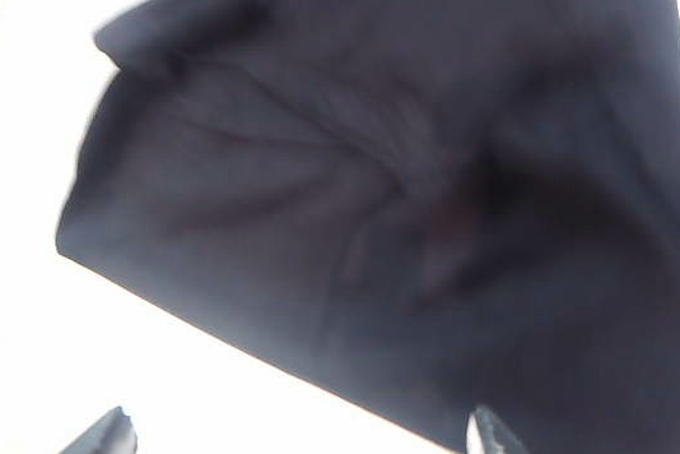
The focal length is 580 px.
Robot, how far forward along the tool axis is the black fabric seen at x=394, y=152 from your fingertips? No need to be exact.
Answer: 186 millimeters
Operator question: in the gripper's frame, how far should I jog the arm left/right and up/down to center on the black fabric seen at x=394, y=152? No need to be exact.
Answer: right by 23 millimeters, down by 42 millimeters
